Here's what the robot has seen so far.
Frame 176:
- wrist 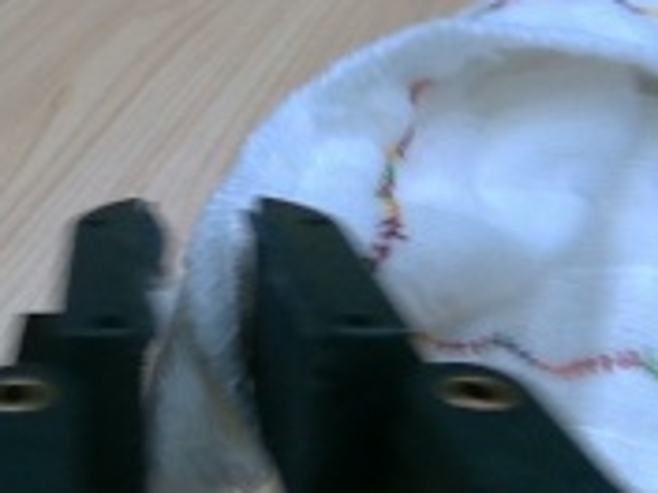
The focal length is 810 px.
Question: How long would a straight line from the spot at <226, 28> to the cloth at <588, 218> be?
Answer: 13.7 centimetres

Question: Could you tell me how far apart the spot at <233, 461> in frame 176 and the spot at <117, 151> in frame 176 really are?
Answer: 16.4 centimetres

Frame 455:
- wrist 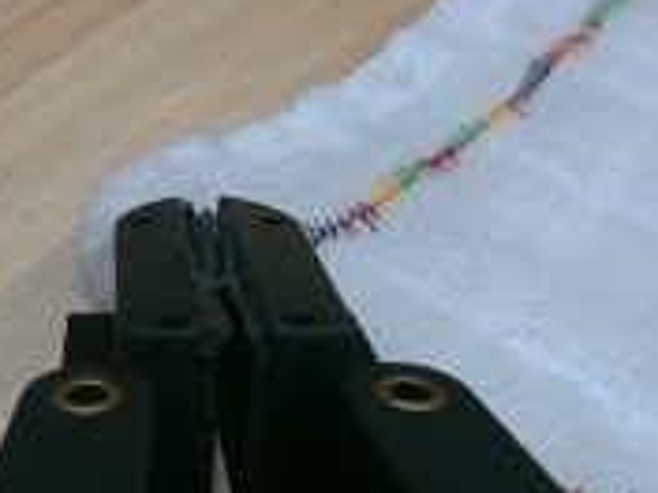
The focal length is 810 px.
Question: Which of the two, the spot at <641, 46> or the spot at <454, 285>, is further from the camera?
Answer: the spot at <641, 46>

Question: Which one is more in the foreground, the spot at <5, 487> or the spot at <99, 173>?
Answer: the spot at <5, 487>

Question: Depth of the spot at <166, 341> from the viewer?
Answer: 8.1 centimetres

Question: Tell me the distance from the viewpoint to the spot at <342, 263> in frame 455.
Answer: 15.0 centimetres

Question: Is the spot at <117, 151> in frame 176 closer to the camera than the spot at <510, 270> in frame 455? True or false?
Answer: false

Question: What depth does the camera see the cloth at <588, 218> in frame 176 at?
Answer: 22.7 centimetres

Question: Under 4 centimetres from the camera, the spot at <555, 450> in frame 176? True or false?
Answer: false

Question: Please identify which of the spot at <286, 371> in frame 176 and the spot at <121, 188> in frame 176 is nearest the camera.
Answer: the spot at <286, 371> in frame 176

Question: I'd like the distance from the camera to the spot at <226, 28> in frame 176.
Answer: 28.8 centimetres

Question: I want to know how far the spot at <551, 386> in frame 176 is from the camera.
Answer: 20.1 centimetres

